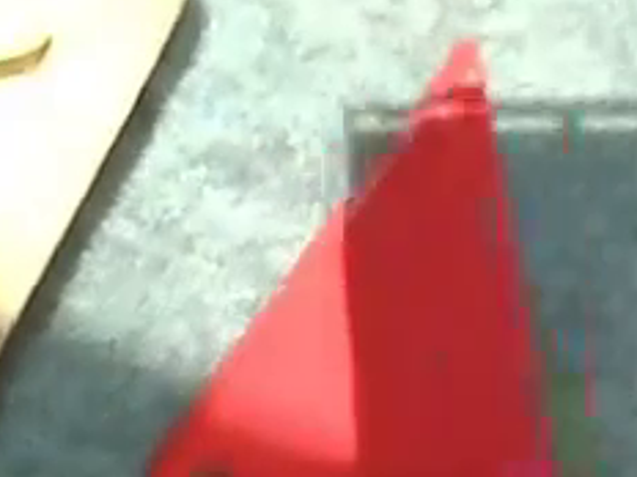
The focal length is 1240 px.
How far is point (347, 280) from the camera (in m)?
0.139
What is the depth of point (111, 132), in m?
0.126
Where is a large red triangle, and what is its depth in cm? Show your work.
Position in the image: (383, 385)
Endpoints: (196, 399), (535, 345)
Size in pixels = √((535 - 196)² + (399 - 345)²) = 343 px
Physical size ≈ 4.1 cm
Depth = focal length × physical size / size in pixels = 1240 × 4.1 / 343 = 14.8 cm
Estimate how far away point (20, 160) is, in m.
0.128
